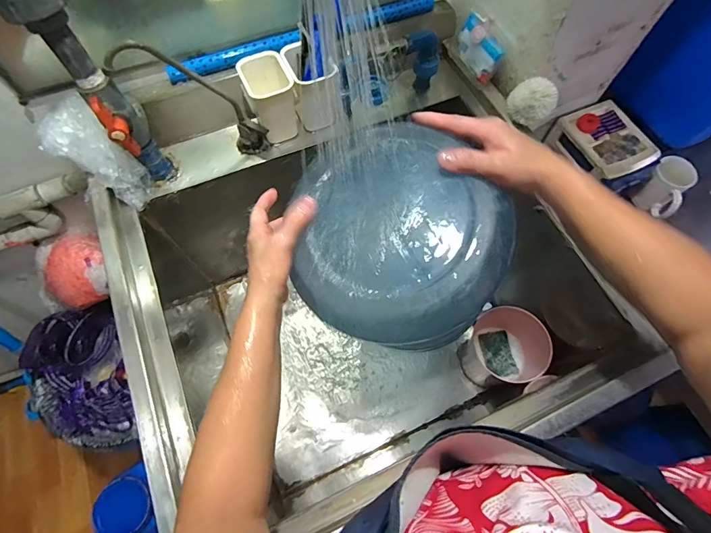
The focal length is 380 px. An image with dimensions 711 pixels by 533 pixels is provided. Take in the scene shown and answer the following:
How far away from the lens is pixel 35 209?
0.709 m

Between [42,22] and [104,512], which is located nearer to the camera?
[42,22]

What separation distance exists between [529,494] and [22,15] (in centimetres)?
65.1

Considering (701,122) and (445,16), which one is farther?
(701,122)

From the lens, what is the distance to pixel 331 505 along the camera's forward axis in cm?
45.2

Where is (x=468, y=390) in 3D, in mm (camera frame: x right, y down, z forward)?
(257, 281, 855)

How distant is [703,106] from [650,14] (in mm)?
457

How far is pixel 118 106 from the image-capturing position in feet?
1.705

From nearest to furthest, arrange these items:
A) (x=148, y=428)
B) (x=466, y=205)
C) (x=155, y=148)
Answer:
1. (x=466, y=205)
2. (x=148, y=428)
3. (x=155, y=148)

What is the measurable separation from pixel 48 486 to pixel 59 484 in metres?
0.026

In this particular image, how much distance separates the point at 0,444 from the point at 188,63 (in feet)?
4.385

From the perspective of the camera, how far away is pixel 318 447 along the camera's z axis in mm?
809

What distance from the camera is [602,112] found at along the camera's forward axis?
788 mm

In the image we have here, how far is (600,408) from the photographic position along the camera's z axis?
465 mm

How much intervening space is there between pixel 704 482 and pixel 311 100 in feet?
2.127

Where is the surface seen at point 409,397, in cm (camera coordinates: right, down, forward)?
(12.1, 29.5, 84.8)

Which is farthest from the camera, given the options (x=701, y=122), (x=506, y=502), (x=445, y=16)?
(x=701, y=122)

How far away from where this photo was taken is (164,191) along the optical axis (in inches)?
24.43

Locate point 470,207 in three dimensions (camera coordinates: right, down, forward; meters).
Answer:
(0.119, -0.061, 0.393)

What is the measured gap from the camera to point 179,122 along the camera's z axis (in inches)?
25.13

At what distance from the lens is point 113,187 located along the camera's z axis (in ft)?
1.949

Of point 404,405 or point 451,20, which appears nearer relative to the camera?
point 451,20

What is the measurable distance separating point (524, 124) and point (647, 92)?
62.6 centimetres
